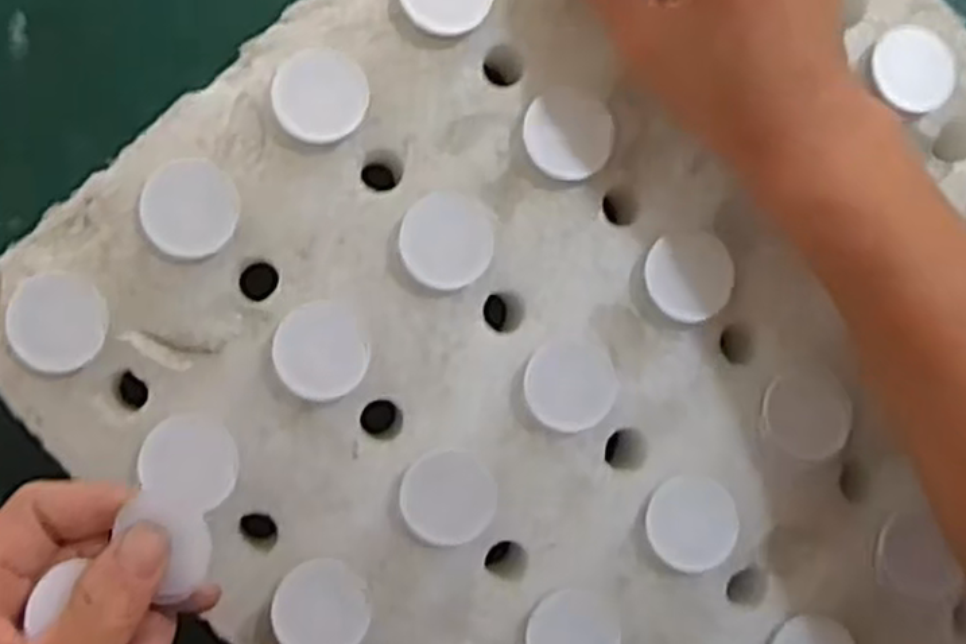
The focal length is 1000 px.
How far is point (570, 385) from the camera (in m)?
0.369
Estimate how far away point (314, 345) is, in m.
0.356
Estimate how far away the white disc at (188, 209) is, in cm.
35.7
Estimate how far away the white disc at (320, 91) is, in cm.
36.3
